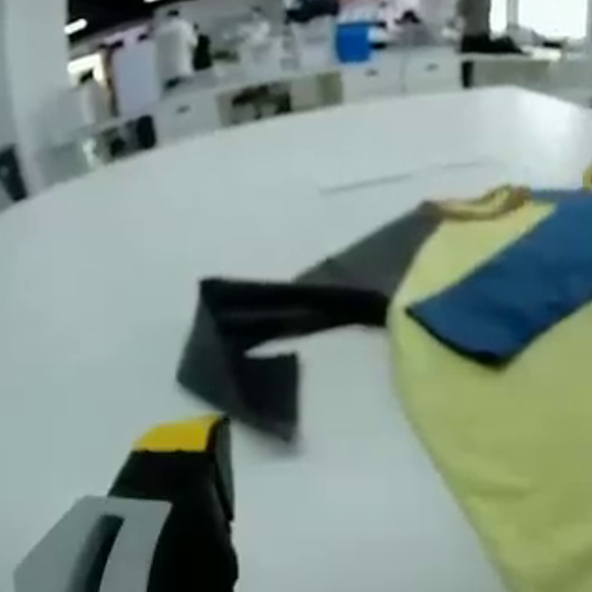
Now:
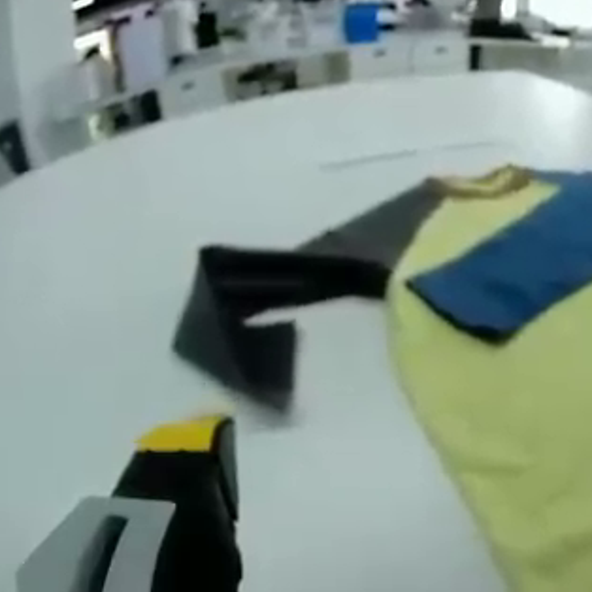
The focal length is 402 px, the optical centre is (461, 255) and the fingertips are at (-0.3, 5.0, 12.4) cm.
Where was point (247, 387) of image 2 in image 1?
[251, 417]
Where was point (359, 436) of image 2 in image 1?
[364, 464]
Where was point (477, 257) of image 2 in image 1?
[476, 281]
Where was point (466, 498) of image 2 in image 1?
[472, 522]
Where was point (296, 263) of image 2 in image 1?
[296, 293]
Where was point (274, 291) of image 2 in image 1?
[275, 322]
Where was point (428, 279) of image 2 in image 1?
[428, 306]
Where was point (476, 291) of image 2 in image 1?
[475, 315]
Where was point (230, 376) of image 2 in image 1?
[235, 406]
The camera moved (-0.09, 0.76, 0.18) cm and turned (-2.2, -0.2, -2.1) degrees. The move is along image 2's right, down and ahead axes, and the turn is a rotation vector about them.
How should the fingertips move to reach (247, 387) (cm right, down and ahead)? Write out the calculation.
Same point in image 1: (251, 417)
Lens distortion: too large to triangulate
Estimated depth ≈ 22.7 cm
Right of the camera ≈ -14.1 cm
Down from the camera ≈ 8.7 cm
Offset = (right, down, depth) - fingertips = (-14.1, 8.7, 22.7) - (-0.3, 5.0, 12.4) = (-13.8, 3.7, 10.3) cm
Between the fingers? no
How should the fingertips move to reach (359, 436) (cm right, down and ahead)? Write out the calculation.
Same point in image 1: (364, 464)
Lens distortion: too large to triangulate
Estimated depth ≈ 20.8 cm
Right of the camera ≈ -5.9 cm
Down from the camera ≈ 10.4 cm
Offset = (right, down, depth) - fingertips = (-5.9, 10.4, 20.8) - (-0.3, 5.0, 12.4) = (-5.6, 5.4, 8.4) cm
Between the fingers? no
